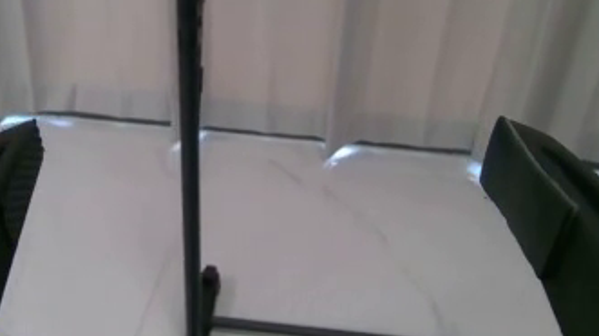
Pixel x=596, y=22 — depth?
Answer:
1.37m.
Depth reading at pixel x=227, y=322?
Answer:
It's 1.02m away.
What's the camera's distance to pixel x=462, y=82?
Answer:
Somewhere near 1.52m.
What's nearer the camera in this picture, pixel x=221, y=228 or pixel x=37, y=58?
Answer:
Pixel x=221, y=228 is in front.
